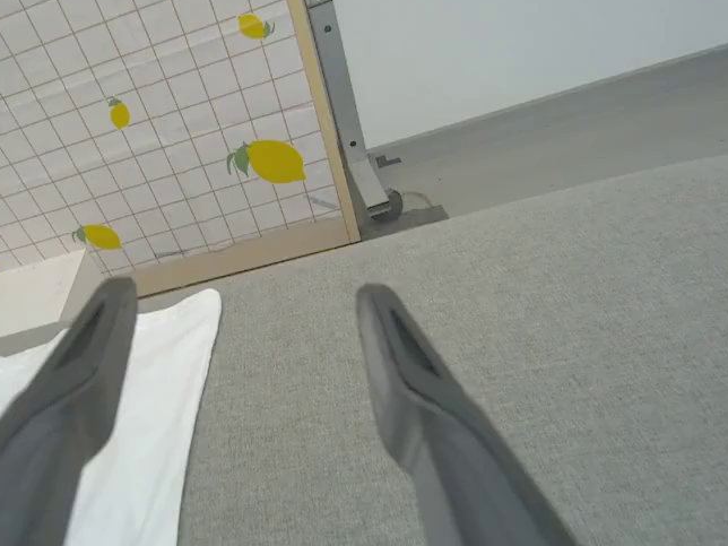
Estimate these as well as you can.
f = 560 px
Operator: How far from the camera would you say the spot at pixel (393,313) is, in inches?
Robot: approx. 4.3 in
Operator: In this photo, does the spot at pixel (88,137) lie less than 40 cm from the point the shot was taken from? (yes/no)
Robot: no
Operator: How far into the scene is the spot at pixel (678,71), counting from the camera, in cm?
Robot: approx. 112.0 cm
